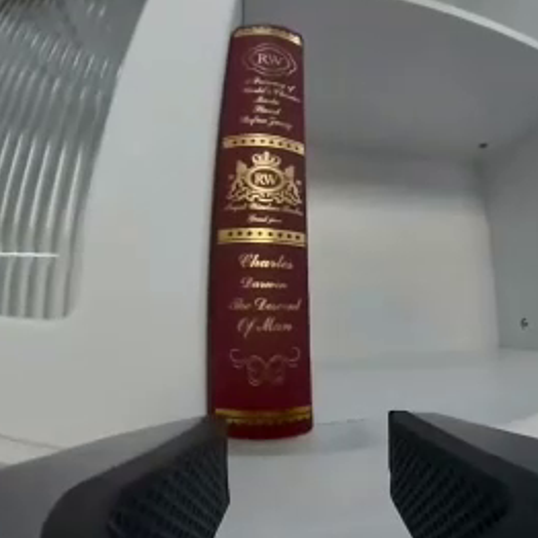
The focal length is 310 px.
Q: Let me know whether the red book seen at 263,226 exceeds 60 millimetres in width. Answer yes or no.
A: no
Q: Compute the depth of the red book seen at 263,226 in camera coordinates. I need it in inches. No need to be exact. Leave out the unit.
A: 6
